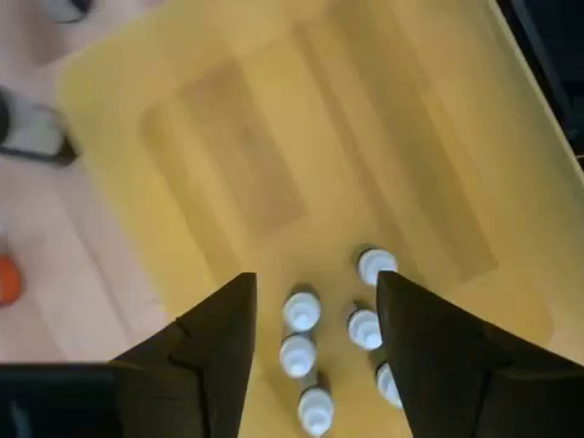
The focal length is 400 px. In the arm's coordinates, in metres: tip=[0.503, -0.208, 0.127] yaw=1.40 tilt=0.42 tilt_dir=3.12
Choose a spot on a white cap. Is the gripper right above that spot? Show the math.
White cap: pixel (318, 406)
Going straight down, the gripper lands at: (316, 269)
Gap right in the picture ~ -0.001 m
Gap up in the picture ~ -0.066 m
Picture right, in the arm's axes = (cos(yaw), sin(yaw)) = (cos(1.40), sin(1.40)) = (0.170, 0.985)
Picture up, in the arm's axes = (-sin(yaw), cos(yaw)) = (-0.985, 0.170)
Move = gap right * picture right + gap up * picture up = -0.001 * (0.170, 0.985) + (-0.066) * (-0.985, 0.170) = (0.065, -0.012) m
New position = tip + move = (0.503, -0.208) + (0.065, -0.012) = (0.568, -0.220) m
Length of the move = sqrt(0.065**2 + (-0.012)**2) = 0.066 m
Lined up (within 0.02 m)? 0.066 >= 0.02, so no
